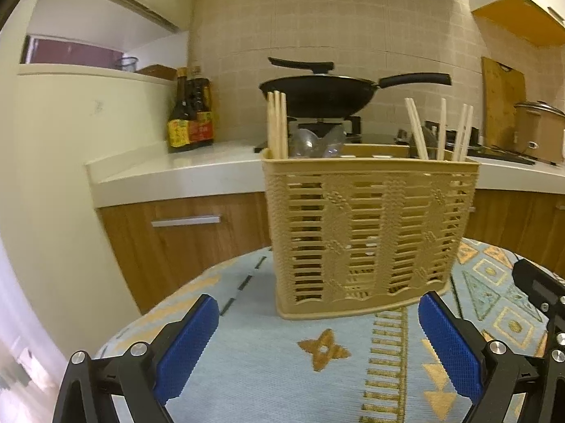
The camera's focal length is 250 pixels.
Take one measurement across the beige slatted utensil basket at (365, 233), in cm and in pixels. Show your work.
Real size ~ 16.6 cm
Edges: (369, 145), (378, 311)
Size in the image = sqrt((378 - 369)**2 + (311 - 145)**2) = 166 px
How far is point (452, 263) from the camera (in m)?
0.24
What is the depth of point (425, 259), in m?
0.22
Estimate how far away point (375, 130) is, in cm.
93.6
